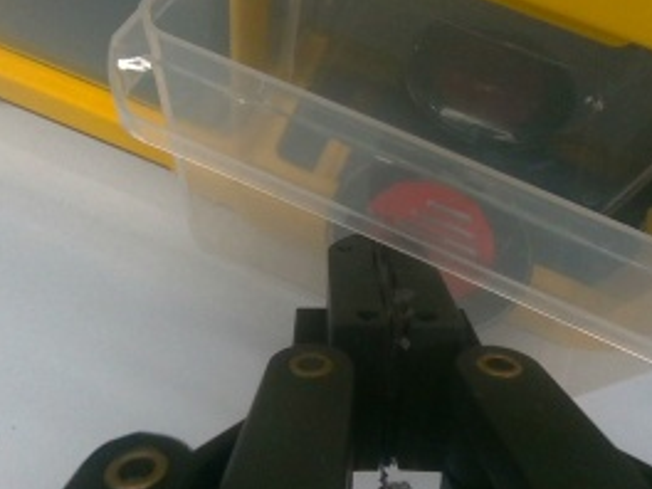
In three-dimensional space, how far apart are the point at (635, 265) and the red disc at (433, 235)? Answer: 2.7 cm
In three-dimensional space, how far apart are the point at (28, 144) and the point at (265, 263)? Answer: 10.0 cm
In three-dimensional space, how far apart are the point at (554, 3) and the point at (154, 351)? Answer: 14.1 cm
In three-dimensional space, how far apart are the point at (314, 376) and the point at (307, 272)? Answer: 9.2 cm
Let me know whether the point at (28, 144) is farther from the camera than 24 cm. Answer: Nope
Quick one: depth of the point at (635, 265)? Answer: 7.0 cm
